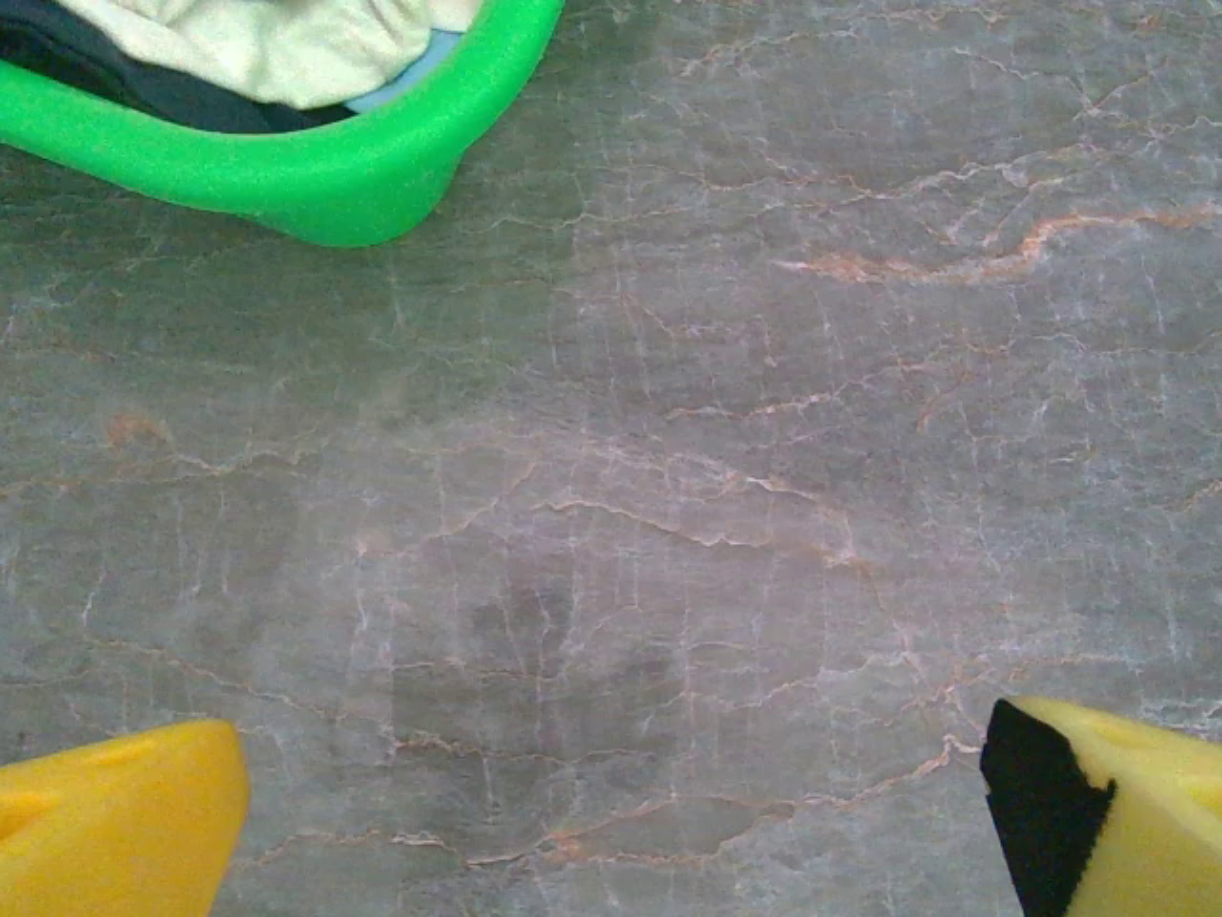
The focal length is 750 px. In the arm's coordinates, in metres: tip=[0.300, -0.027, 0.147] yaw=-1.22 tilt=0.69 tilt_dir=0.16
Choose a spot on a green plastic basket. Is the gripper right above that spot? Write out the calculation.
Green plastic basket: pixel (306, 182)
Going straight down, the gripper lands at: (548, 678)
Offset right in the image ~ -0.055 m
Offset up in the image ~ 0.101 m
Image right, in the arm's axes = (cos(yaw), sin(yaw)) = (cos(-1.22), sin(-1.22)) = (0.344, -0.939)
Image up, in the arm's axes = (-sin(yaw), cos(yaw)) = (0.939, 0.344)
Move = offset right * image right + offset up * image up = -0.055 * (0.344, -0.939) + 0.101 * (0.939, 0.344) = (0.076, 0.086) m
New position = tip + move = (0.300, -0.027) + (0.076, 0.086) = (0.376, 0.059) m
Length of the move = sqrt(0.076**2 + 0.086**2) = 0.115 m
Lined up (within 0.02 m)? 0.115 >= 0.02, so no
